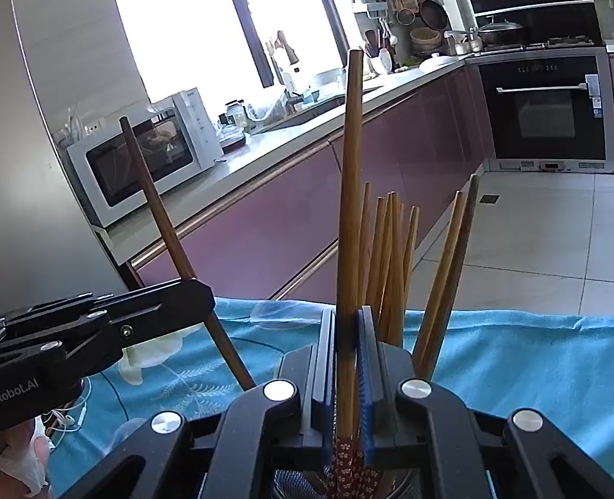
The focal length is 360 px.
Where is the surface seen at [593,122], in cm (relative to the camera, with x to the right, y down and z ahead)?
(163.1, -71.9, 150.0)

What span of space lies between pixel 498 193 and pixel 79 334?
7.224 ft

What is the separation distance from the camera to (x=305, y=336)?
0.399 meters

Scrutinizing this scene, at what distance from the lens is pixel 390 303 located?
177 mm

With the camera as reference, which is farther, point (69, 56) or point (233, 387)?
point (69, 56)

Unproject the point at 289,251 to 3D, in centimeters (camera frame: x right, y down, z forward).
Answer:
(-5.2, 0.7, 106.0)

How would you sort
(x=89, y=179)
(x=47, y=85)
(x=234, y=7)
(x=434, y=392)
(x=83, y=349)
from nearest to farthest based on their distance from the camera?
(x=434, y=392)
(x=83, y=349)
(x=89, y=179)
(x=47, y=85)
(x=234, y=7)

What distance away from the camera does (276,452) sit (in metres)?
0.067

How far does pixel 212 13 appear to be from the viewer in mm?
1461

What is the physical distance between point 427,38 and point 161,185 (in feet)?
7.432

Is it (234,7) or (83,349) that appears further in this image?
(234,7)

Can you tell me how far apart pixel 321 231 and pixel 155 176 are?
1.766ft

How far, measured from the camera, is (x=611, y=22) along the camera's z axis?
4.292 feet

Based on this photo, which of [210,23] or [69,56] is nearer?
[69,56]

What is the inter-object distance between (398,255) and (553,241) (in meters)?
1.622

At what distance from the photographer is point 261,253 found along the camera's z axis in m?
0.987

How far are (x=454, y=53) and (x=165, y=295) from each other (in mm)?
2685

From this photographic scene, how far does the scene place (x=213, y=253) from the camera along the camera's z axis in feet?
2.902

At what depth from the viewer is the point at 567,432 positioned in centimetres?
18.7

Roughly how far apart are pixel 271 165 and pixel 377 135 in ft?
1.737

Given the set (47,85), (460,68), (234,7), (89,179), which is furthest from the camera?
(460,68)

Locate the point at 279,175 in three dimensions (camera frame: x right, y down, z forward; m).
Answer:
(-0.080, -0.208, 1.006)

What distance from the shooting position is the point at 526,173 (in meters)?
1.977
